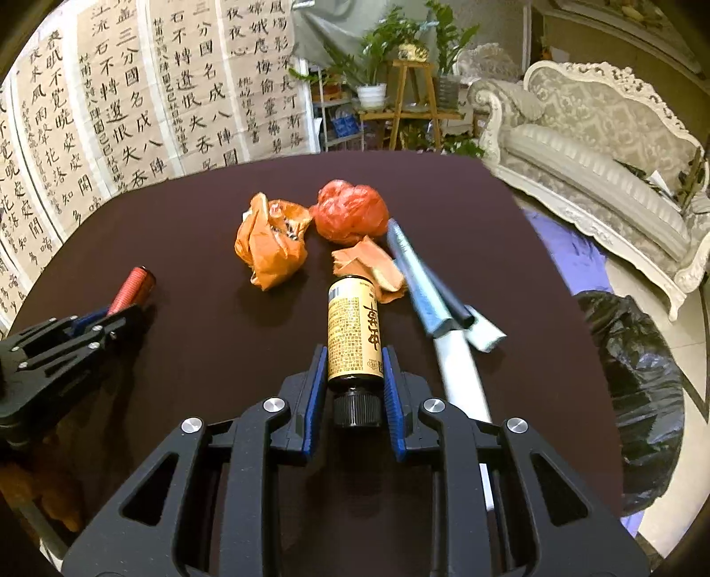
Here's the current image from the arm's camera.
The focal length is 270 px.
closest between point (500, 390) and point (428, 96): Point (500, 390).
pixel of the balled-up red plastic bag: (351, 213)
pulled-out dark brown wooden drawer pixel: Not in this picture.
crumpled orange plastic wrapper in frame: Yes.
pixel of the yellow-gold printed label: (354, 337)
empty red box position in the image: Not found.
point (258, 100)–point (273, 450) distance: 122 centimeters.
